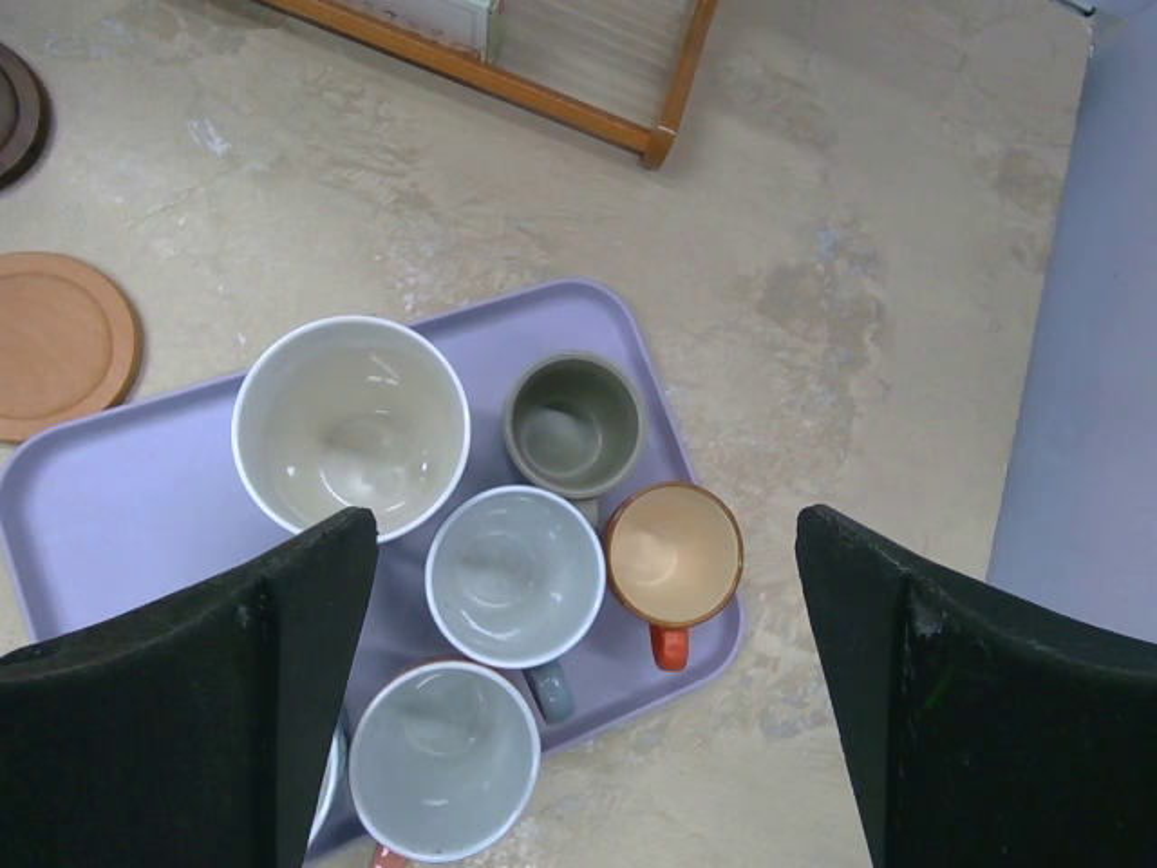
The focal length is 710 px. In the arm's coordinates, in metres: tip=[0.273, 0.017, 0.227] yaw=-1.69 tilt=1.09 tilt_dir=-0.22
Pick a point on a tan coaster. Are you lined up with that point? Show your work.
Tan coaster: at (69, 339)
Spot straight below the gripper: (506, 552)
Offset right in the image ≈ -0.204 m
Offset up in the image ≈ 0.096 m
Image right, in the arm's axes = (cos(yaw), sin(yaw)) = (cos(-1.69), sin(-1.69)) = (-0.119, -0.993)
Image up, in the arm's axes = (-sin(yaw), cos(yaw)) = (0.993, -0.119)
Move = offset right * image right + offset up * image up = -0.204 * (-0.119, -0.993) + 0.096 * (0.993, -0.119) = (0.120, 0.191) m
Target = tip + move = (0.273, 0.017) + (0.120, 0.191) = (0.393, 0.208) m
Distance to move = sqrt(0.120^2 + 0.191^2) = 0.226 m
Lined up (within 0.02 m)? 0.226 >= 0.02, so no
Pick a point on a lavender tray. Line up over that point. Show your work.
Lavender tray: at (102, 537)
Spot straight below the gripper: (506, 552)
Offset right in the image ≈ -0.182 m
Offset up in the image ≈ 0.004 m
Image right, in the arm's axes = (cos(yaw), sin(yaw)) = (cos(-1.69), sin(-1.69)) = (-0.119, -0.993)
Image up, in the arm's axes = (-sin(yaw), cos(yaw)) = (0.993, -0.119)
Move = offset right * image right + offset up * image up = -0.182 * (-0.119, -0.993) + 0.004 * (0.993, -0.119) = (0.026, 0.180) m
Target = tip + move = (0.273, 0.017) + (0.026, 0.180) = (0.299, 0.197) m
Distance to move = sqrt(0.026^2 + 0.180^2) = 0.182 m
Lined up already (within 0.02 m)? 0.182 >= 0.02, so no
